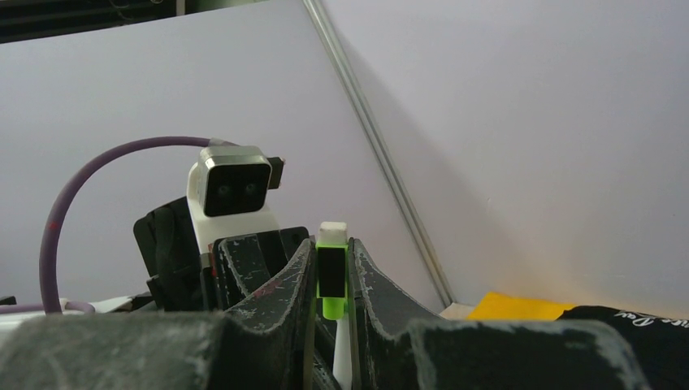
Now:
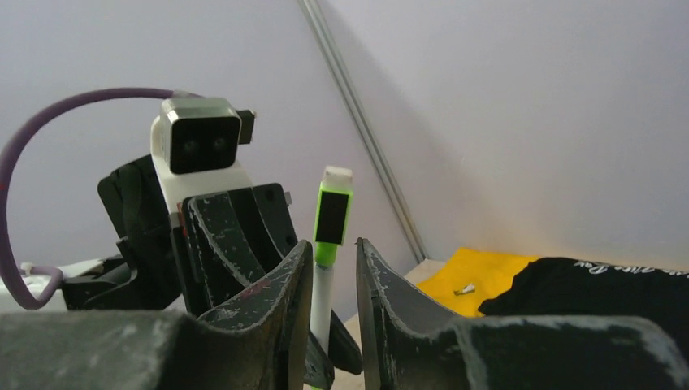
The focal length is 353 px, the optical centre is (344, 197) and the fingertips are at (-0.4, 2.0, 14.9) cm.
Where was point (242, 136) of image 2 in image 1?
[271, 181]
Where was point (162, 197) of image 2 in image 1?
[193, 238]
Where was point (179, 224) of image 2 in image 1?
[209, 265]
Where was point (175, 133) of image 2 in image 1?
[211, 179]
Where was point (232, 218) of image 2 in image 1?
[260, 260]
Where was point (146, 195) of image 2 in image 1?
[178, 236]
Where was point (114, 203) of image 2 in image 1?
[148, 243]
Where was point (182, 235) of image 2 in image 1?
[211, 275]
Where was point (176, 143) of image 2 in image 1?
[211, 188]
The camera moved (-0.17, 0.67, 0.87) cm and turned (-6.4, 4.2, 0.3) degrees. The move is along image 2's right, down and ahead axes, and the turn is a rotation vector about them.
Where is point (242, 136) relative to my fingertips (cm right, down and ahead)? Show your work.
In image 1: (271, 181)
Lens distortion: small, but the parallax is too slight for a reliable depth
Depth by eye ≈ 23.5 cm
Right of the camera = (x − centre x) × depth ÷ focal length = (242 − 344) × 23.5 ÷ 353 = -6.8 cm
Down from the camera = (y − centre y) × depth ÷ focal length = (136 − 197) × 23.5 ÷ 353 = -4.1 cm
Offset = (right, down, depth) − fingertips = (-6.8, -4.1, 23.5) − (-0.4, 2.0, 14.9) = (-6.4, -6.1, 8.6) cm
Between the fingers? no
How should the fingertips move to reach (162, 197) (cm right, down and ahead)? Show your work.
In image 1: (193, 238)
Lens distortion: small
With the camera's turn undone = (193, 238) rotated by (6.4, -4.2, -0.3) degrees = (163, 200)
Disparity in y = 200 − 197 = 3 px, too small to triangulate
Depth by eye ≈ 26.1 cm
Right of the camera = (x − centre x) × depth ÷ focal length = (162 − 344) × 26.1 ÷ 353 = -13.5 cm
Down from the camera = (y − centre y) × depth ÷ focal length = (197 − 197) × 26.1 ÷ 353 = 0.0 cm
Offset = (right, down, depth) − fingertips = (-13.5, 0.0, 26.1) − (-0.4, 2.0, 14.9) = (-13.1, -2.0, 11.2) cm
Between the fingers? no
